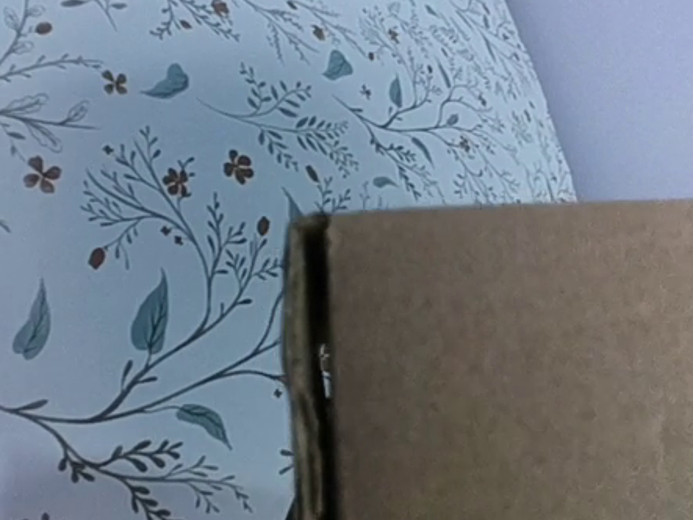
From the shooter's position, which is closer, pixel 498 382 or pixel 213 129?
pixel 498 382

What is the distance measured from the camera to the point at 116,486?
0.158 metres

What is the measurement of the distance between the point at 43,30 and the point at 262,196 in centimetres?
12.3

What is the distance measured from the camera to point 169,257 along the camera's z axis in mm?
199

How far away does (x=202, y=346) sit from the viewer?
0.657 ft

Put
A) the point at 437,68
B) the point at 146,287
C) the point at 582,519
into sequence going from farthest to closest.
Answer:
the point at 437,68 → the point at 146,287 → the point at 582,519

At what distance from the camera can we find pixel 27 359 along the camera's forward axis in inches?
5.84

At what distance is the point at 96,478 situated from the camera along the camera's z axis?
15.4 centimetres

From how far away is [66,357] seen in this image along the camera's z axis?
0.159 meters

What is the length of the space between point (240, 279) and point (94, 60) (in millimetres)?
112

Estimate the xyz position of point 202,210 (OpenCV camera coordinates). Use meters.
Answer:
(-0.060, -0.020, 0.217)

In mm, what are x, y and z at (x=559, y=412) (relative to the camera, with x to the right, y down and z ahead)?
(23, 16, 52)

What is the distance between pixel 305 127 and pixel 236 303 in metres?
0.111

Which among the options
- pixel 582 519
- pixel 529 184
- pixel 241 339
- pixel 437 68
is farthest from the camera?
pixel 529 184

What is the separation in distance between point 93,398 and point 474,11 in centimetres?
57.7

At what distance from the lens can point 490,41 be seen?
0.568 m

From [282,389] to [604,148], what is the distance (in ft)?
2.066

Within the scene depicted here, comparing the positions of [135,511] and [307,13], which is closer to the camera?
[135,511]

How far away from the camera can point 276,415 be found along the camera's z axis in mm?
218

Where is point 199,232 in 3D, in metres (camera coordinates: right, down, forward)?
(-0.060, -0.011, 0.213)

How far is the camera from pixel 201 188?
21.9 cm

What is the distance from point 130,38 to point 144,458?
0.569 ft

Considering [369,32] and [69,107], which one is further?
[369,32]
